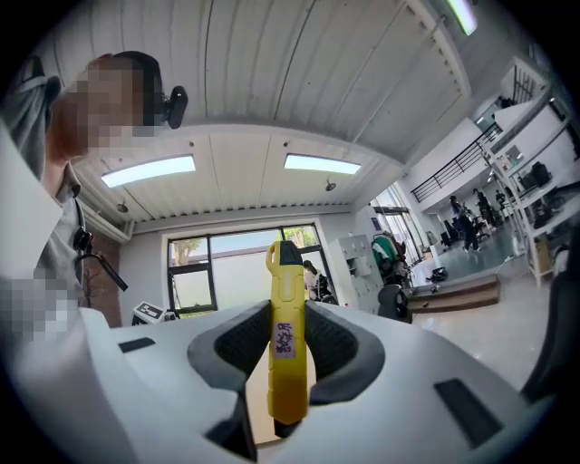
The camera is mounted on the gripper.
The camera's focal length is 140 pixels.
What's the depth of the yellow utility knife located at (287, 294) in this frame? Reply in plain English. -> The yellow utility knife located at (287, 294) sits 10.8 centimeters from the camera.
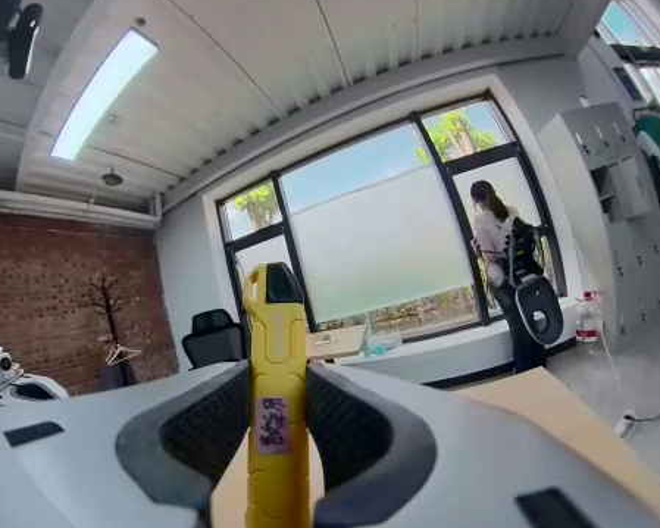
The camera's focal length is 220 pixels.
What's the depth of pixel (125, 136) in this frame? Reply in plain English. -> Pixel (125, 136) sits 133.2 centimeters from the camera.
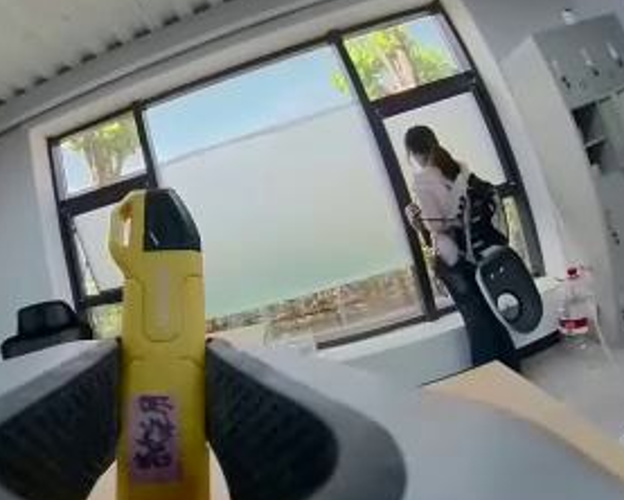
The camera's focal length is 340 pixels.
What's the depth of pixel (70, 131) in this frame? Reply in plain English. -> Pixel (70, 131) sits 232.2 centimeters from the camera.
